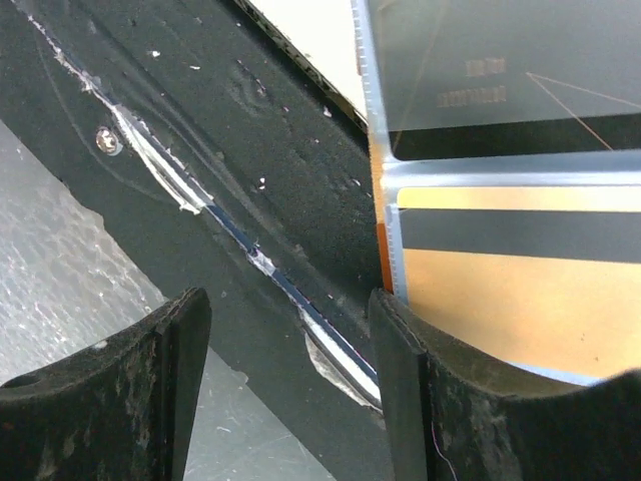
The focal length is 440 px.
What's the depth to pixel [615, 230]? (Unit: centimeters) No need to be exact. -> Roughly 10 cm from the viewpoint.
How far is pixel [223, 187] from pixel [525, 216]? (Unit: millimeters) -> 102 mm or so.
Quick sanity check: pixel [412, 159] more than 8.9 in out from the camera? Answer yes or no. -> No
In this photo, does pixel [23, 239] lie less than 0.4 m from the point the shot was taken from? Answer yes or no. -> Yes
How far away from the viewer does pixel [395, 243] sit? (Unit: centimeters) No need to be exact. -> Around 13 cm.
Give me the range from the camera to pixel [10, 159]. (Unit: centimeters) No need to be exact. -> Around 22 cm.
